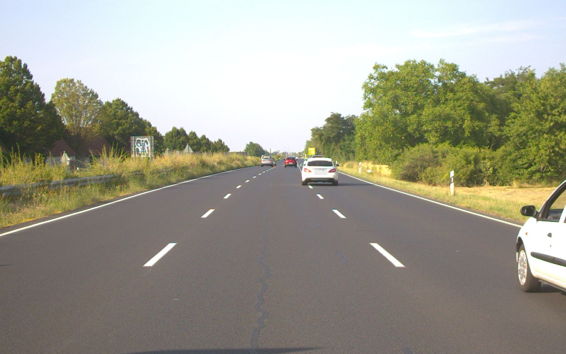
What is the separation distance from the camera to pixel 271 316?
10.3 metres

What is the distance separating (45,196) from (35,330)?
2176 centimetres

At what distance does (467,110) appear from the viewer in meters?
77.6

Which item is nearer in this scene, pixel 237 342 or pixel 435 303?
pixel 237 342

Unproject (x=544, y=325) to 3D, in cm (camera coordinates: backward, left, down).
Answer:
(-987, -243, 137)

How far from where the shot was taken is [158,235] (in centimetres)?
2066

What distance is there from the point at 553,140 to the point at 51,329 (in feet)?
193

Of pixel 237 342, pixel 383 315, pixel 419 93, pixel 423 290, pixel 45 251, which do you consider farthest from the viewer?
pixel 419 93

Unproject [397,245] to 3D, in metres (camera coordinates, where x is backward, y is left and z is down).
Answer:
(-18.48, -2.00, 1.19)

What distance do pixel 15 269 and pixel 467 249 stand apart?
741 cm

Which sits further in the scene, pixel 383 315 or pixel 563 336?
pixel 383 315

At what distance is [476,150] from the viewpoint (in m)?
67.2

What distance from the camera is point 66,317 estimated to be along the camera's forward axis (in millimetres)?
10191

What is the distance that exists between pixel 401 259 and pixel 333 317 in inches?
224

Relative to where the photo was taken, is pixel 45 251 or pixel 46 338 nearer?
pixel 46 338

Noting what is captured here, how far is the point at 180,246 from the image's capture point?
717 inches

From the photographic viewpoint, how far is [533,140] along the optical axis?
6651cm

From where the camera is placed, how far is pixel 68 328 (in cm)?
961

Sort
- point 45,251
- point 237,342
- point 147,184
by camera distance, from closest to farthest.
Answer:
point 237,342 → point 45,251 → point 147,184

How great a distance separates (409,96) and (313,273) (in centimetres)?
6491

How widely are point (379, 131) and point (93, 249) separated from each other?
61.7 m

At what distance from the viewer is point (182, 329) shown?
9588 mm

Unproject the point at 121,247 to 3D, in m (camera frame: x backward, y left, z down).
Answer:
(-18.13, 2.75, 1.19)
